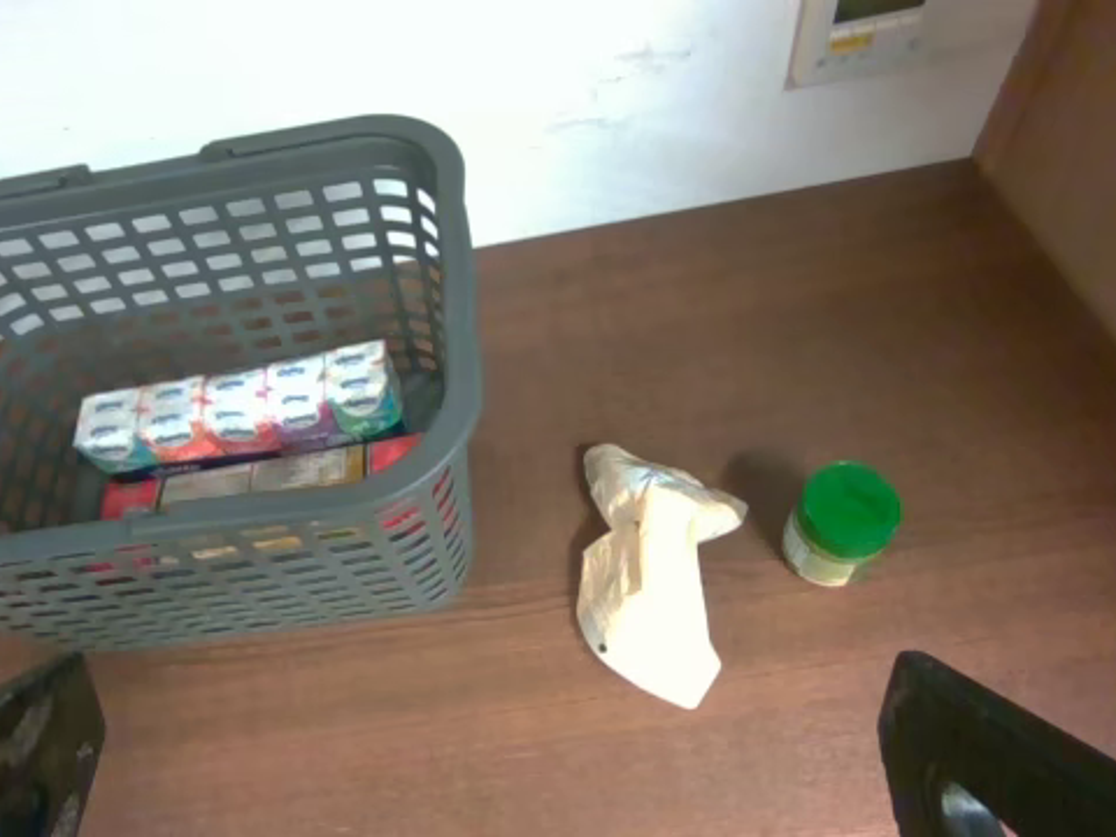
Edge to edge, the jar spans six centimetres.
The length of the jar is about nine centimetres.
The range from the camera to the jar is fifty-two centimetres.
